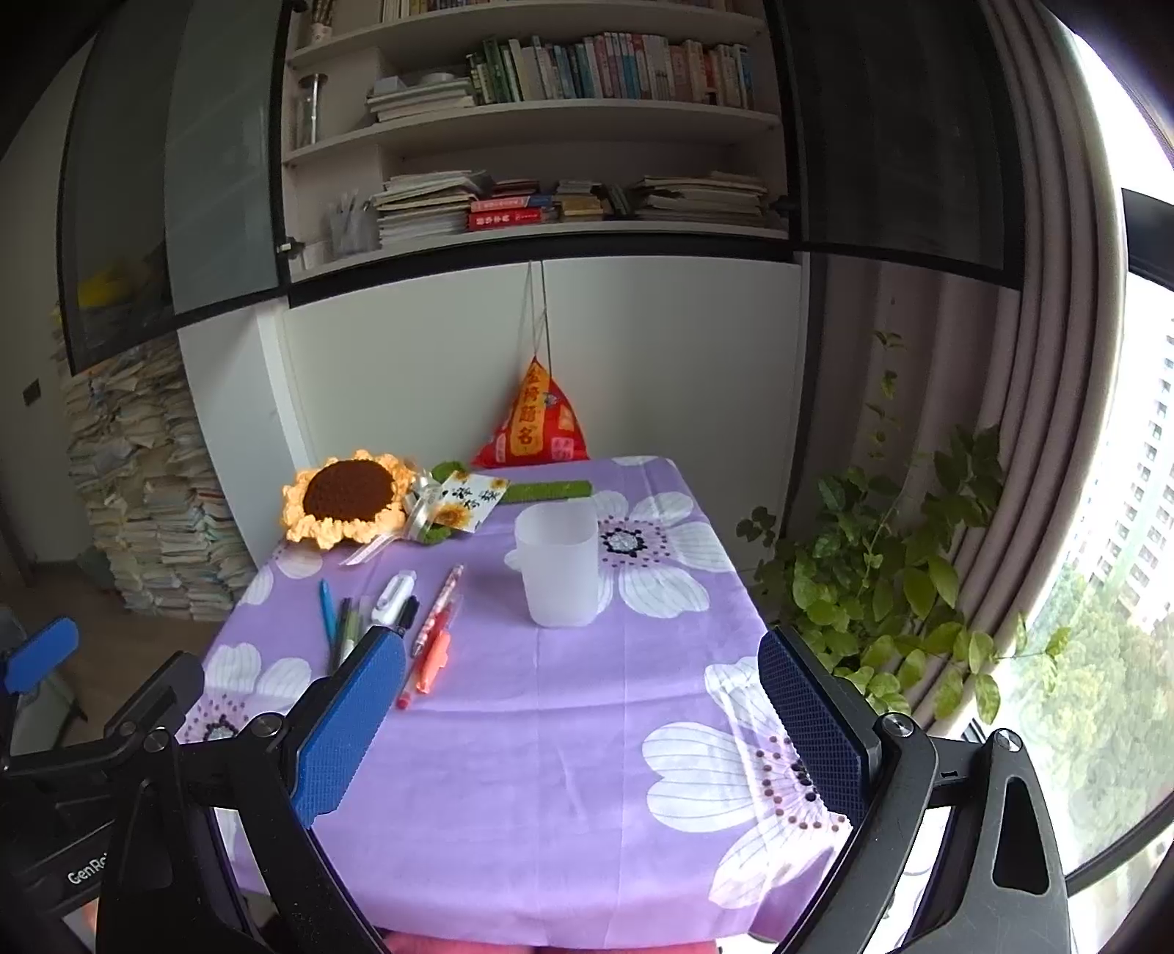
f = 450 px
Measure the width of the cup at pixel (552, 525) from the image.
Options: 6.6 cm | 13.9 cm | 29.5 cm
6.6 cm
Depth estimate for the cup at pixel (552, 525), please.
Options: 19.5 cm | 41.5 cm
41.5 cm
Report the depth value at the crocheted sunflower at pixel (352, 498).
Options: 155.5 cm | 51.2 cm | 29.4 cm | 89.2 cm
51.2 cm
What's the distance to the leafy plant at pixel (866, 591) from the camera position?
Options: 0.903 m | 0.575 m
0.575 m
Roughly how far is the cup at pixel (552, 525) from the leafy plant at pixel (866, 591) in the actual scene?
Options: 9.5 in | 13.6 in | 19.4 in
19.4 in
